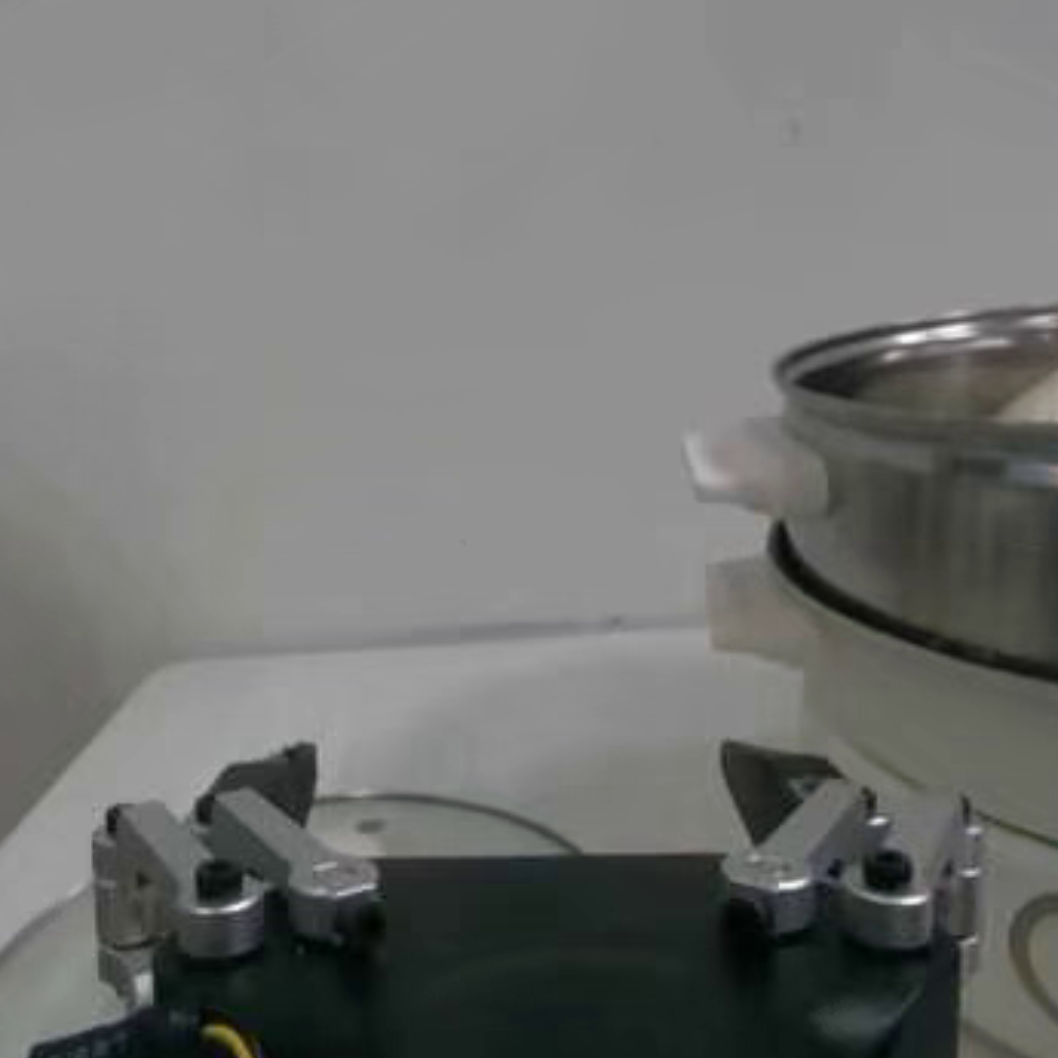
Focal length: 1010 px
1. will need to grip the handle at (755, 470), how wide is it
About 4.7 cm.
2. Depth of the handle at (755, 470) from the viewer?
About 34.7 cm.
